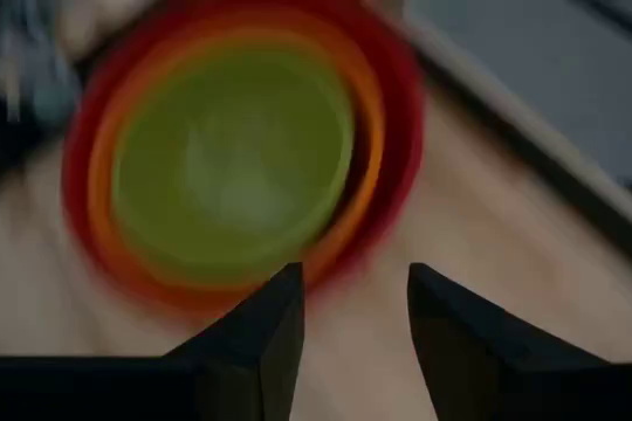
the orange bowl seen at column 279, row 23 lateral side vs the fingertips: Left
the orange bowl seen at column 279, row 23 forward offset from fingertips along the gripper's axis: 23.8 centimeters
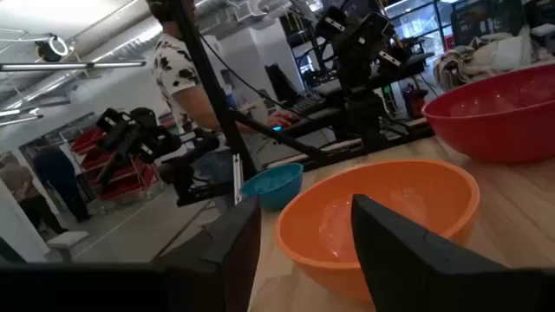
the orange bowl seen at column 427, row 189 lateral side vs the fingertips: Right
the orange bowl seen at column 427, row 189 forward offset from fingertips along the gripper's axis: 20.2 centimeters
